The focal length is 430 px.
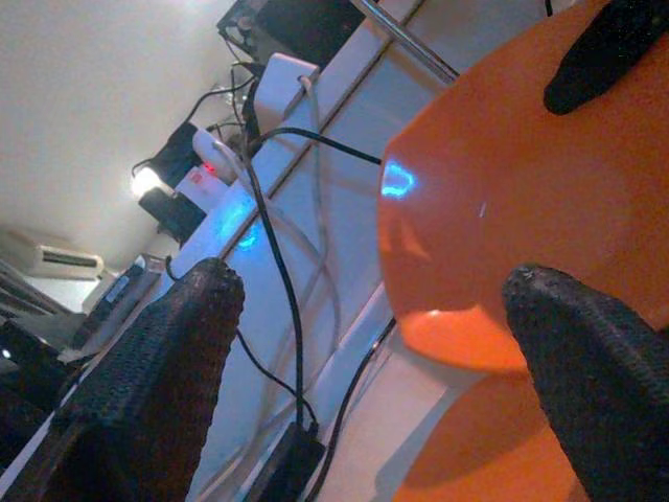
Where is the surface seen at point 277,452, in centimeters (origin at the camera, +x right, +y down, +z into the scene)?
(-5.7, 19.1, 41.3)

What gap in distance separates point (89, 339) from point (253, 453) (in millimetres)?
200

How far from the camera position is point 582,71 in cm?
20.9

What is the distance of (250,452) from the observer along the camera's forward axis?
439mm

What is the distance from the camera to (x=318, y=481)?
37.0 cm

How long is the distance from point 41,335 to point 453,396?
43.8cm

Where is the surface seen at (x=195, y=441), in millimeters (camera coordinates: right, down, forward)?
(-24, 32, 74)

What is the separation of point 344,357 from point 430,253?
21.1 centimetres

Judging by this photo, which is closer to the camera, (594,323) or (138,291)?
(594,323)

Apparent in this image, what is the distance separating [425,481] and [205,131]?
16.36 inches

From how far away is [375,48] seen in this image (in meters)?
0.48

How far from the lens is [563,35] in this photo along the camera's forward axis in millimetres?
218

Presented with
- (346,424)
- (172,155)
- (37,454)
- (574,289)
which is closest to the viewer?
(37,454)

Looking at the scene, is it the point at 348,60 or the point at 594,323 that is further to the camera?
the point at 348,60

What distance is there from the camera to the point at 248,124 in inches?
18.96

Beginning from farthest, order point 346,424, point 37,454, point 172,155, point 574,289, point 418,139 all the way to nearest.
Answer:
point 172,155, point 346,424, point 418,139, point 574,289, point 37,454

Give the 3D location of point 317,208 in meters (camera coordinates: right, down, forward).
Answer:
(-0.021, -0.053, 0.464)

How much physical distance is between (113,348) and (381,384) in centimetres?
35.0

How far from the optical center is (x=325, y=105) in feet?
1.55

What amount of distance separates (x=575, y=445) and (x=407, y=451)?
24.0cm

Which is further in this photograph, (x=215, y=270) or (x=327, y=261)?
(x=327, y=261)

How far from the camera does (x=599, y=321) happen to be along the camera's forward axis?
0.231ft

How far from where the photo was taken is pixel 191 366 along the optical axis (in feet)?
0.24
